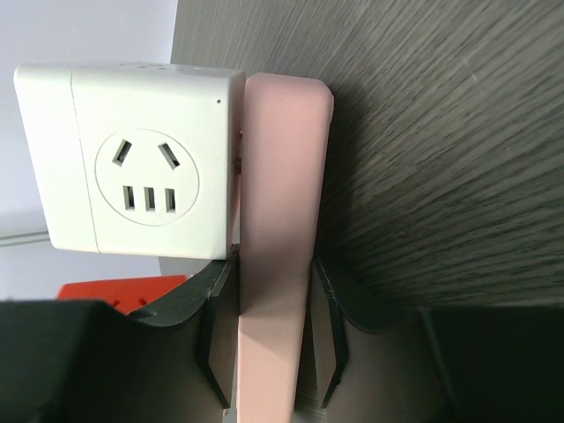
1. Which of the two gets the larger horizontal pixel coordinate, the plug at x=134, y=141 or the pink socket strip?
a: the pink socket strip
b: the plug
a
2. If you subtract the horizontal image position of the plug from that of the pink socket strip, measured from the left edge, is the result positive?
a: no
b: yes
b
